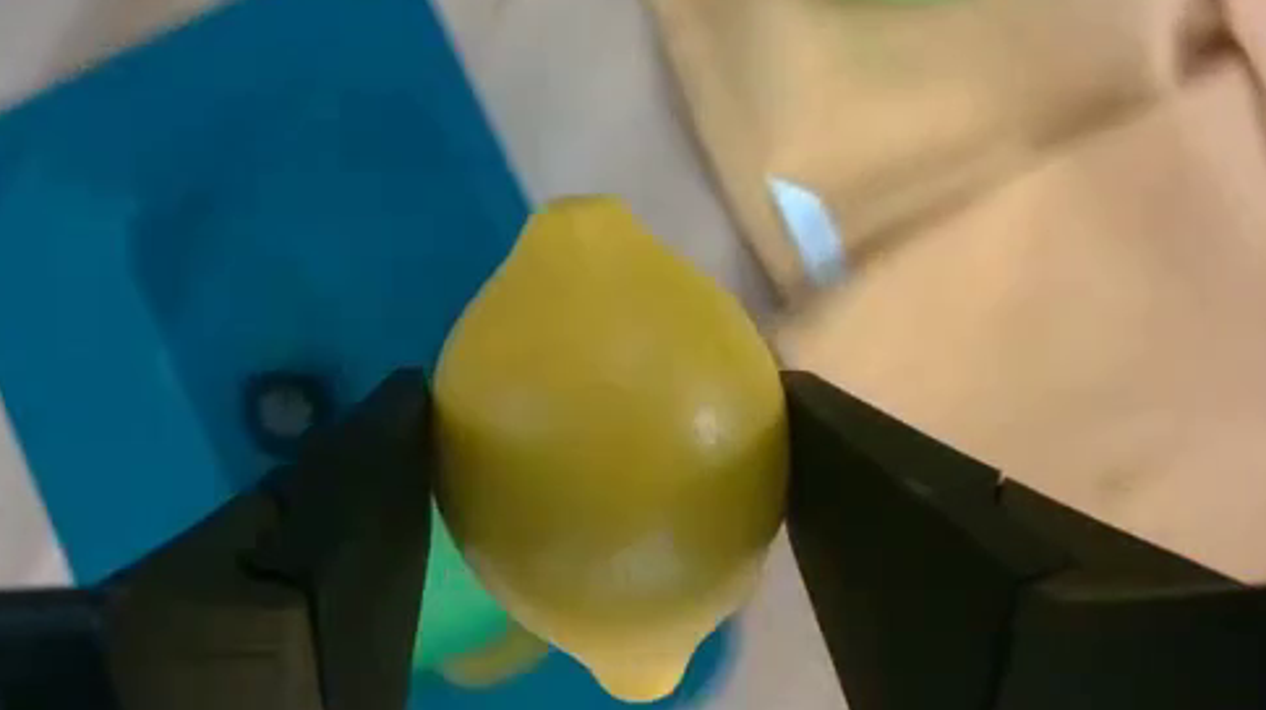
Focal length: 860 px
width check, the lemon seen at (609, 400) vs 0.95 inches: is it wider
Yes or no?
Yes
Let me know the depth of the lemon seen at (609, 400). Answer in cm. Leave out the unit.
8.7
